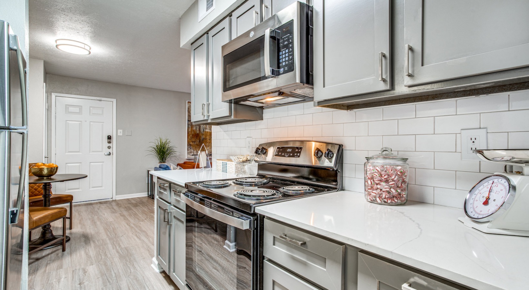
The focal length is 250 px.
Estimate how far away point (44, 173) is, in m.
2.86
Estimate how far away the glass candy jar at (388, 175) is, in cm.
115.6
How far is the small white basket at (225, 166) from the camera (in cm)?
238.9
